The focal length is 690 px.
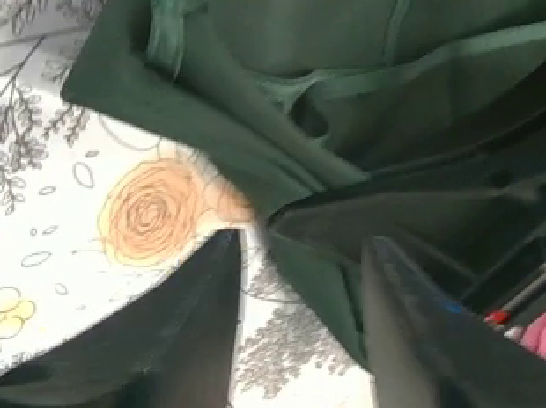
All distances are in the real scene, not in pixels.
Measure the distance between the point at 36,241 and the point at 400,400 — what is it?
135 millimetres

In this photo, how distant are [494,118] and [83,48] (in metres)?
0.149

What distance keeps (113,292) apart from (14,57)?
0.281ft

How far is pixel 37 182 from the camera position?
7.62 inches

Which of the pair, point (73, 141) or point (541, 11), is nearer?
point (73, 141)

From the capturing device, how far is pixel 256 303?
11.03 inches

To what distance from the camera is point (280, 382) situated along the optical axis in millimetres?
315

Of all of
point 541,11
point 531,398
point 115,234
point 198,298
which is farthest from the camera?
point 541,11

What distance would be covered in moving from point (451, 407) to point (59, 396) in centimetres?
3.6

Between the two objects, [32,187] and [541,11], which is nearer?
[32,187]

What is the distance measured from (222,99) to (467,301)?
125mm

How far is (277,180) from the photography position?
0.237 meters

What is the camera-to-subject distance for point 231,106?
20.6 centimetres

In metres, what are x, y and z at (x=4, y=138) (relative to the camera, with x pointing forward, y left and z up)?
(0.182, 0.070, 0.017)

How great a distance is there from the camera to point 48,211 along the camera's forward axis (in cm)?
19.9

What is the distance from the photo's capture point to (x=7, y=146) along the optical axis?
0.184 metres

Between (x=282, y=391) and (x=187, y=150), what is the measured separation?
14.2cm

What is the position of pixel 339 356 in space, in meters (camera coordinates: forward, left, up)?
(0.341, -0.032, -0.074)

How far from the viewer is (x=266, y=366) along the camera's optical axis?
0.302 metres

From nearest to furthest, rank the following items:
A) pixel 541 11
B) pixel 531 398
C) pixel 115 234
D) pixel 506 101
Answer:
pixel 531 398, pixel 115 234, pixel 506 101, pixel 541 11

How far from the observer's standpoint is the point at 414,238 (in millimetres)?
253

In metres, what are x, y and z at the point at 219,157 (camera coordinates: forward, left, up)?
(0.224, 0.017, 0.015)

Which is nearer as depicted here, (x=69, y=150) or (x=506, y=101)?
(x=69, y=150)
